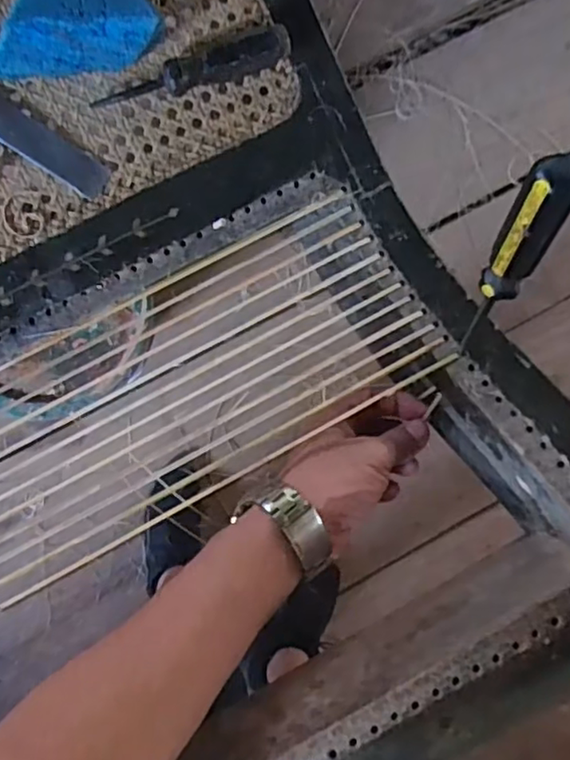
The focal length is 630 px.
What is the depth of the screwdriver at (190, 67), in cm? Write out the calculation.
Opposite edges: (91, 107), (289, 37)
Physical size across the view ≈ 13.4 cm
Size in the image = sqrt((289 - 91)^2 + (107 - 37)^2) = 210 px
Depth = focal length * physical size / size in the image = 630 * 13.4 / 210 = 40.2 cm
